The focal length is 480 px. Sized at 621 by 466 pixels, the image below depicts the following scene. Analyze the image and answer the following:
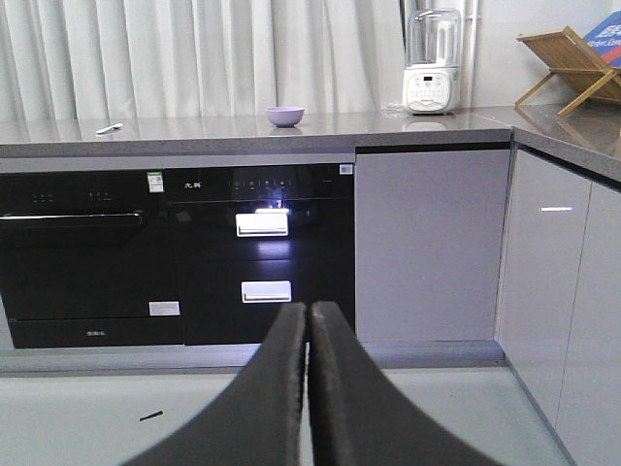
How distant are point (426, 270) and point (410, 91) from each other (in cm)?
65.5

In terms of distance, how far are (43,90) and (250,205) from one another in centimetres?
121.0

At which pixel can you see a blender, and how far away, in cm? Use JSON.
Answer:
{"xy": [432, 63], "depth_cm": 178.2}

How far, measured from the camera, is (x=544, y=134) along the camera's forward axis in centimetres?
121.0

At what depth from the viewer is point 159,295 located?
160.5 cm

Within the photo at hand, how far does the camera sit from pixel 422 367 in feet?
5.515

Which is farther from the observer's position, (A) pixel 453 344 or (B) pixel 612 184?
(A) pixel 453 344

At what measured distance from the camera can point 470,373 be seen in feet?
5.350

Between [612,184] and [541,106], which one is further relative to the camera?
[541,106]

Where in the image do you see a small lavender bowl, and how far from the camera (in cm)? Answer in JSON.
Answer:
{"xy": [286, 116], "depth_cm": 155.2}

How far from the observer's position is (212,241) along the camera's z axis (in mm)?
1540

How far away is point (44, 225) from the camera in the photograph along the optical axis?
1511 mm

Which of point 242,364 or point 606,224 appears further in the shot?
point 242,364

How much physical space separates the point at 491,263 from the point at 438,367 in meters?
0.418

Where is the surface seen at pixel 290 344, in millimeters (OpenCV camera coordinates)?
(-4, 24, 94)

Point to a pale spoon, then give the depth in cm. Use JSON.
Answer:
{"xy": [110, 129], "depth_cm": 166.7}

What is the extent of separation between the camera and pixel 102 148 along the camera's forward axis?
1438mm

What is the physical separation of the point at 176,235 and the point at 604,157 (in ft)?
3.847

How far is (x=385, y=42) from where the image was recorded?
193.8cm

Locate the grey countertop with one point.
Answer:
(214, 129)

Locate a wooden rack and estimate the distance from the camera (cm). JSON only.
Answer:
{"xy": [568, 63], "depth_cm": 165.8}

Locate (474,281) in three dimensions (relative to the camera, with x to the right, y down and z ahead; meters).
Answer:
(0.535, 0.195, 1.561)
